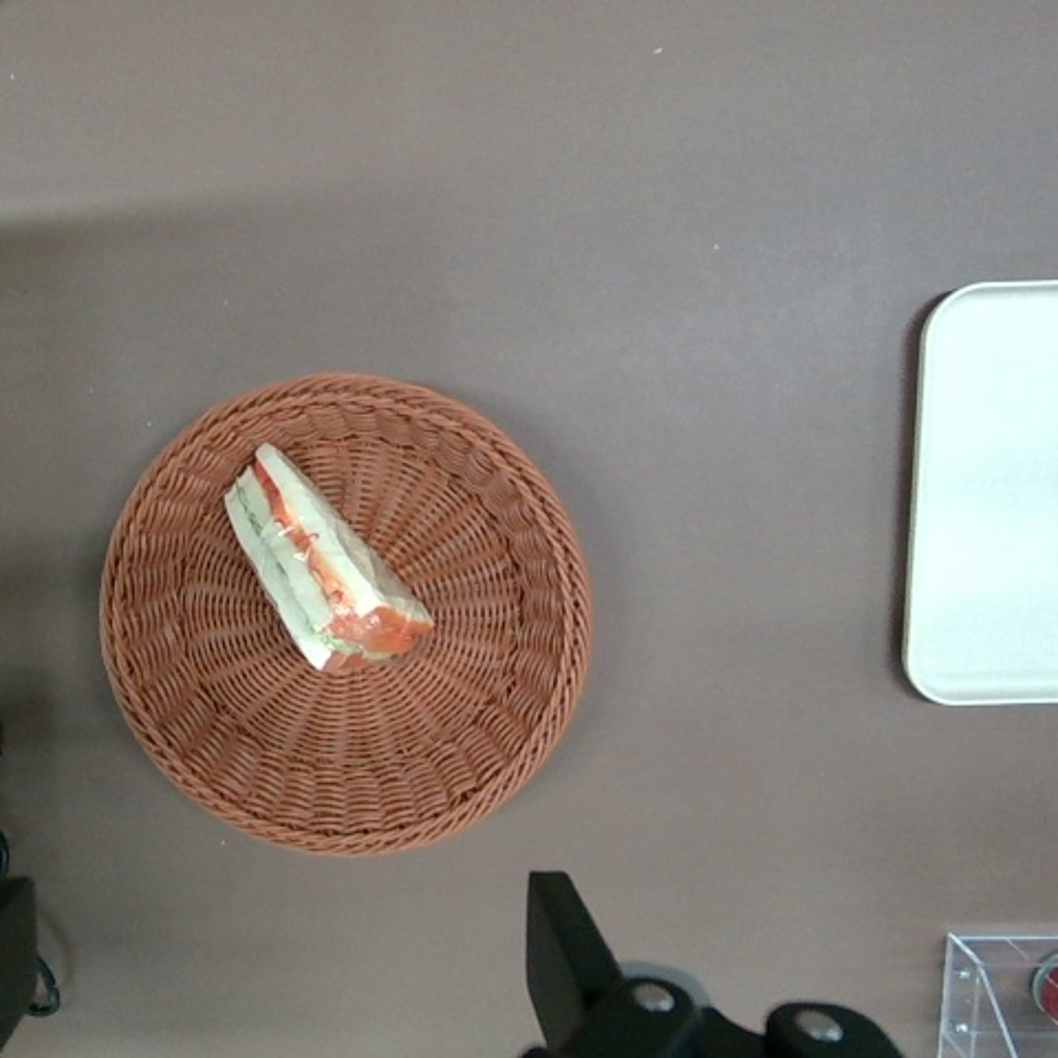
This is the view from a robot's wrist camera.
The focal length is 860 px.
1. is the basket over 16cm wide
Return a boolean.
True
